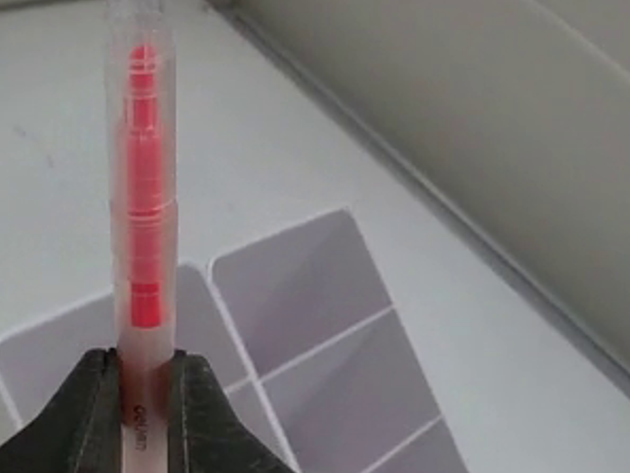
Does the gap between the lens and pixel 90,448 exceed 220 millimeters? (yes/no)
No.
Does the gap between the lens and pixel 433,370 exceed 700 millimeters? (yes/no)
No.
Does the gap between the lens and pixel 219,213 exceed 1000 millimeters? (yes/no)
No.
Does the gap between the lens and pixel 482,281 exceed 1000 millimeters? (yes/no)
No.
